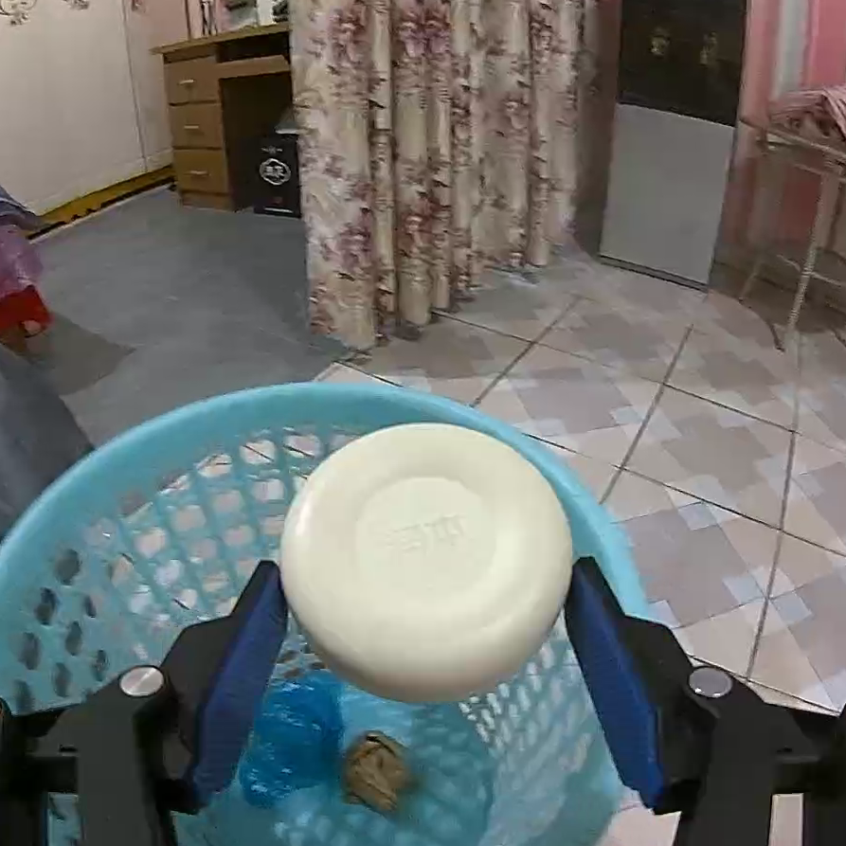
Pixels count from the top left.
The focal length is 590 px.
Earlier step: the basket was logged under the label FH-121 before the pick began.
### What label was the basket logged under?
The basket was logged under the label FH-121.

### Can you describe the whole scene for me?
A gripper with blue pads holds a round, cream-coloured object over a light blue plastic basket that has a crumpled blue item and a crumpled brown item inside. Behind it is a room with a patterned tile floor, a grey floor area and a long floral curtain. A wooden desk with drawers stands at the back left, and a metal-framed stand is on the right.

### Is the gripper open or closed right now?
It is closed around a round, cream-coloured object.

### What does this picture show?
It shows a gripper holding a smooth, round, off-white object above a light blue basket in a room with a floral curtain.

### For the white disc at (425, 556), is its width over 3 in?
No.

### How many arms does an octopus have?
Eight arms

